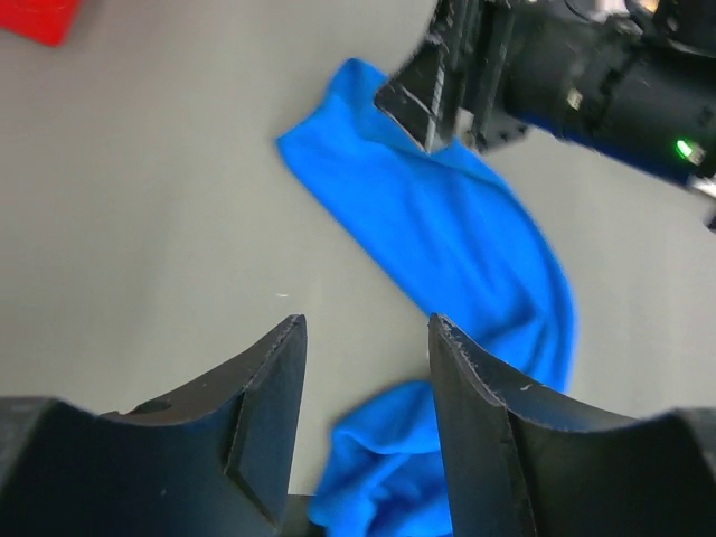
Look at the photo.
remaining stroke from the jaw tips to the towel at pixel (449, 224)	21 cm
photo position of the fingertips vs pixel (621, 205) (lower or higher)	lower
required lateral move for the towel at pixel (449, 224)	right
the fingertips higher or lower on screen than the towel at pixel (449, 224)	lower
